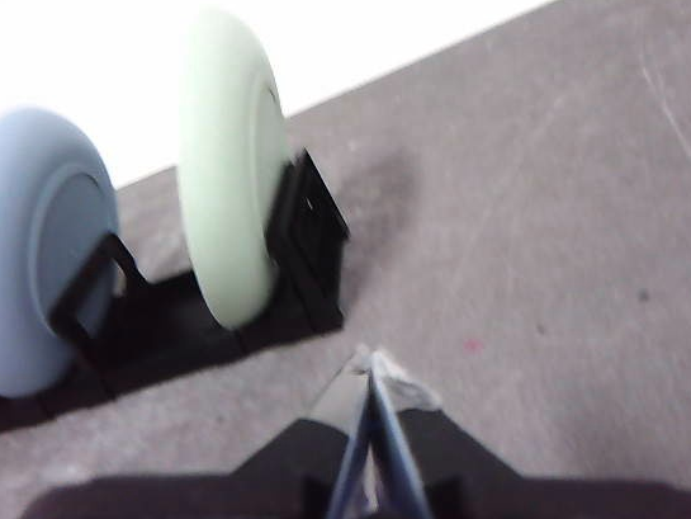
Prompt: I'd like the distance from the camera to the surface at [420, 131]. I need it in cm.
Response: About 56.3 centimeters.

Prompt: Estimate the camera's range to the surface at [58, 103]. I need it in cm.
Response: About 79.9 centimeters.

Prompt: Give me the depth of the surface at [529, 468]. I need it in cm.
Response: About 24.3 centimeters.

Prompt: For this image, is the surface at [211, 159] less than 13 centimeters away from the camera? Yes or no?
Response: No.

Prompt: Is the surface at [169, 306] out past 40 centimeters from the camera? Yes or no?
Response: Yes.

